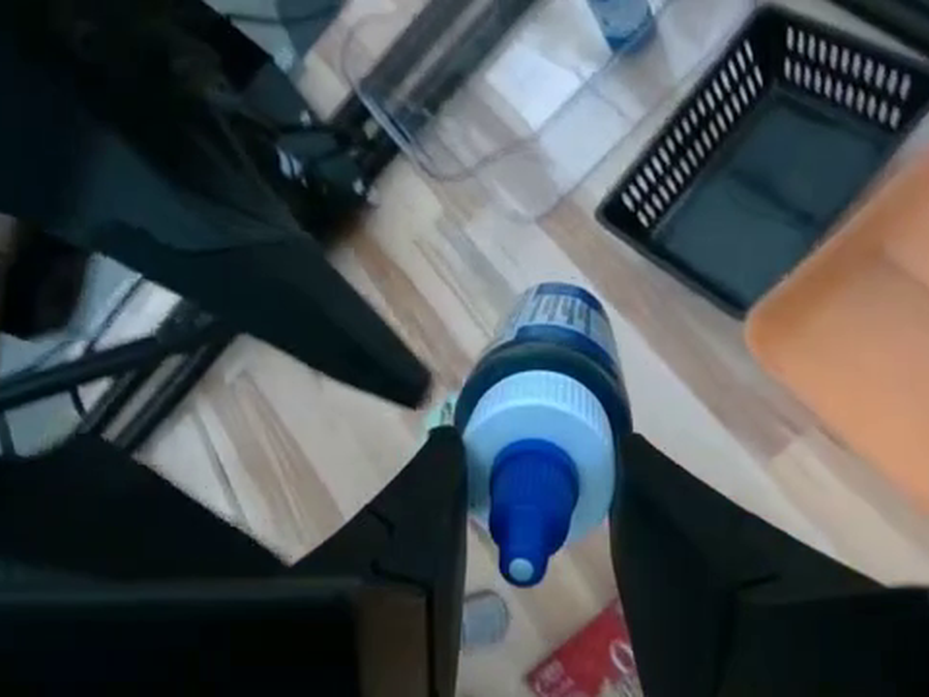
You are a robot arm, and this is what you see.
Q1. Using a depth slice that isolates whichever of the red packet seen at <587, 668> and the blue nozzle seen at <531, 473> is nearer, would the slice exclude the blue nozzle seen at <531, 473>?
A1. no

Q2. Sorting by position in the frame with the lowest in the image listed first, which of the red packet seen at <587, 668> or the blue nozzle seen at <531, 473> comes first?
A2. the red packet

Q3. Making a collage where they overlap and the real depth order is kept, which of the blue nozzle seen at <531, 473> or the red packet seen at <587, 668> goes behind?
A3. the red packet

